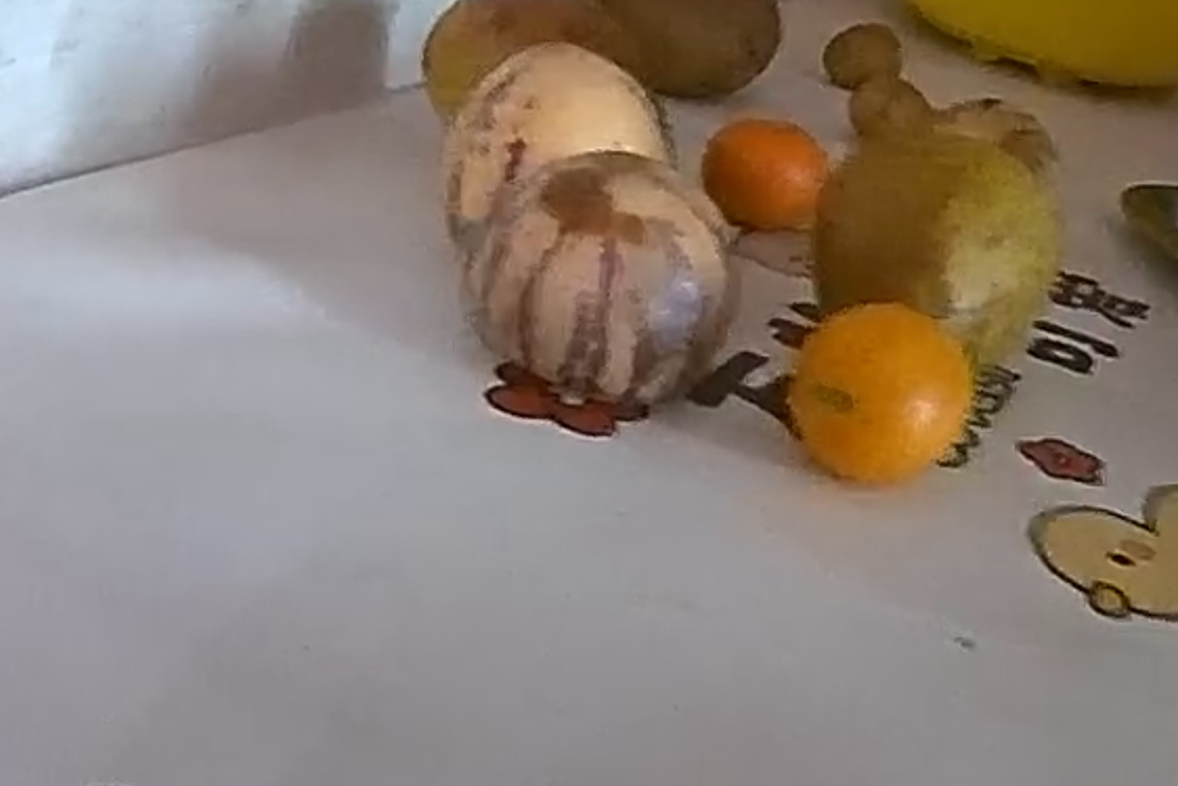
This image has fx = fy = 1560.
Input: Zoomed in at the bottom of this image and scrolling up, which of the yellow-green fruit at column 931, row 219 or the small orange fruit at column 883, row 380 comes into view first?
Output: the small orange fruit
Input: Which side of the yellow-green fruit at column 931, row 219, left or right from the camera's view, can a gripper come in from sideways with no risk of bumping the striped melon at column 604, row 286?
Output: right
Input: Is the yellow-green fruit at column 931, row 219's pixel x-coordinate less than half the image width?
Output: no
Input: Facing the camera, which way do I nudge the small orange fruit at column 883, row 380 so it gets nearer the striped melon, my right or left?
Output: right
